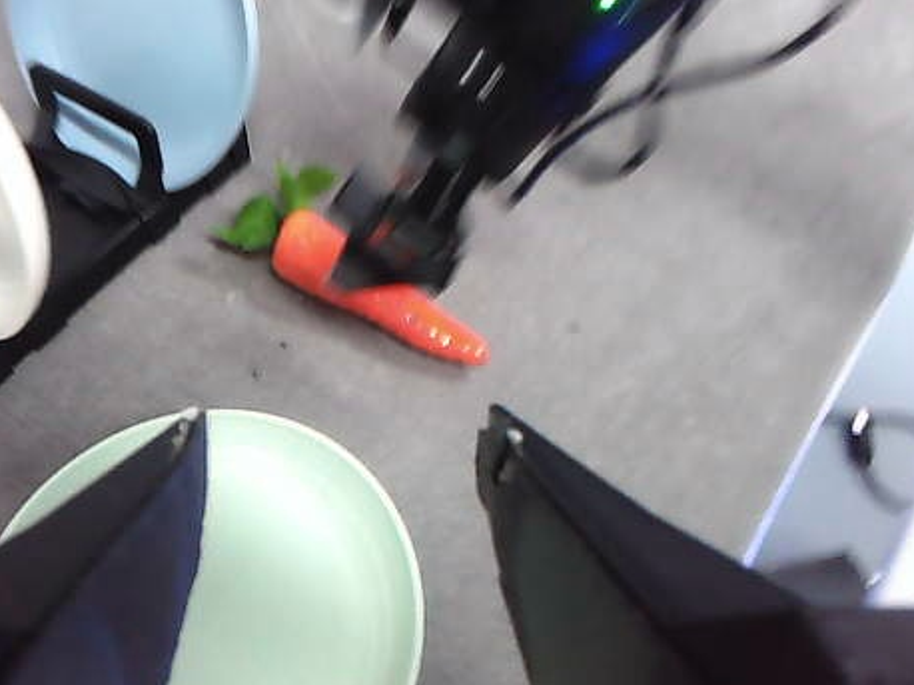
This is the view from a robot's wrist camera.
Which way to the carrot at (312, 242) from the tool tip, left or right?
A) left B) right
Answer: A)
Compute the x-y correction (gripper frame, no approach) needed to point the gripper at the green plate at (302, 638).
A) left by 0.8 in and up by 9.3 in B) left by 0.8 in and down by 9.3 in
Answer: B)
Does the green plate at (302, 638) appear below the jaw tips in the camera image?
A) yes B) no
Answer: A)
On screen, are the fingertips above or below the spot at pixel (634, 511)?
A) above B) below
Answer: A)
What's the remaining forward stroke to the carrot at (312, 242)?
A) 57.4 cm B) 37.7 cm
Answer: B)
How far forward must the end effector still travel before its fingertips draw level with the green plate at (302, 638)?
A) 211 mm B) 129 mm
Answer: A)
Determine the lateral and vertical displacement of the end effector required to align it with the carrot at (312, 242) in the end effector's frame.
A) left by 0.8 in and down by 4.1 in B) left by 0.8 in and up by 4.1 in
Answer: A)
